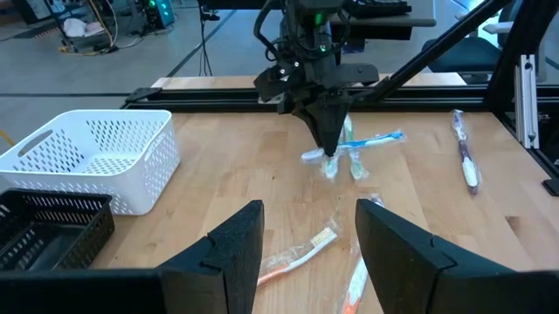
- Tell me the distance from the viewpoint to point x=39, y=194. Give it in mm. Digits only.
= 355
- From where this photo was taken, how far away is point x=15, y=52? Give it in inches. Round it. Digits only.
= 153
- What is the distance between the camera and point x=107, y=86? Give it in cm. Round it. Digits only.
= 283
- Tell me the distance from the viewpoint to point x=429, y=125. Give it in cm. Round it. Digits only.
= 50
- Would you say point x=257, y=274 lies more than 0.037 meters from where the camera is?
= Yes
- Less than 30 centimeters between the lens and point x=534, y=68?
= No
